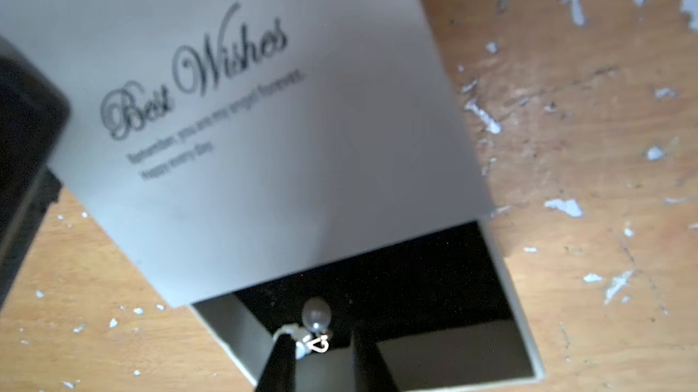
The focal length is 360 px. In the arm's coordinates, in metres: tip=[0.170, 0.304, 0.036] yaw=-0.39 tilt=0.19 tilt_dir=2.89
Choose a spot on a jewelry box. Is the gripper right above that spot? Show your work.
Jewelry box: at (183, 49)
Spot straight below the gripper: (334, 321)
Gap right in the image ≈ -0.025 m
Gap up in the image ≈ 0.075 m
Image right, in the arm's axes = (cos(yaw), sin(yaw)) = (cos(-0.39), sin(-0.39)) = (0.925, -0.380)
Image up, in the arm's axes = (-sin(yaw), cos(yaw)) = (0.380, 0.925)
Move = gap right × image right + gap up × image up = -0.025 × (0.925, -0.380) + 0.075 × (0.380, 0.925) = (0.005, 0.079) m
Target = tip + move = (0.170, 0.304) + (0.005, 0.079) = (0.175, 0.383) m
Distance to move = √(0.005² + 0.079²) = 0.079 m
Lined up (within 0.02 m)? 0.079 ≥ 0.02, so no
